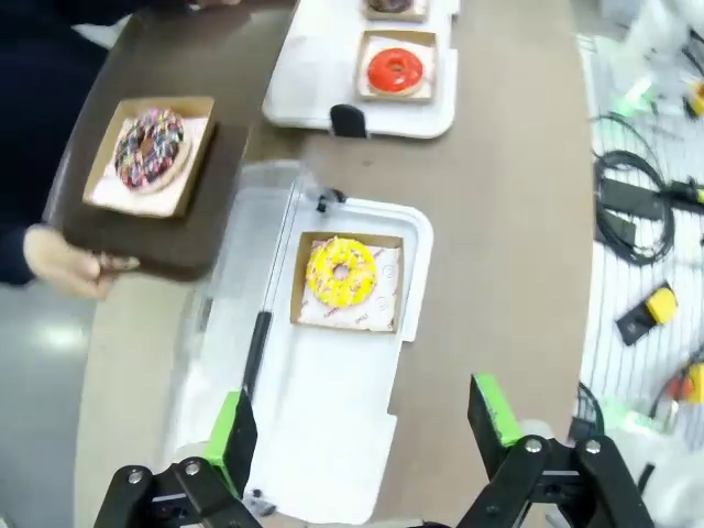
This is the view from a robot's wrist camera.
depth of the spot at 72,411
Measure in cm. Number only.
159.5
distance camera the spot at 342,102
Measure in cm. Number only.
59.7
Depth to the spot at 422,374, please. Measure in cm. Number only.
51.8
How far does the camera sit from the spot at 638,196 (cm)? Number only.
64.1
So how much further back is the spot at 33,345 than the spot at 240,211, then (cm)? Number only.
110.9
